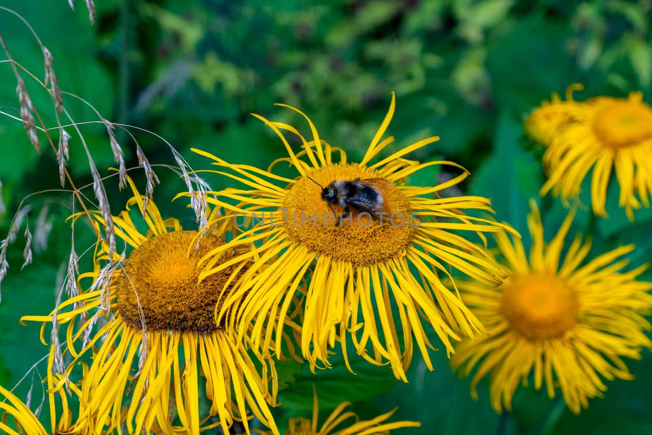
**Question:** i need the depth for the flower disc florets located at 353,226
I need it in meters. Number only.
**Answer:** 0.187

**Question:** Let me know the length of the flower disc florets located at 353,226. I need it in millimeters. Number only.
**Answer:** 31

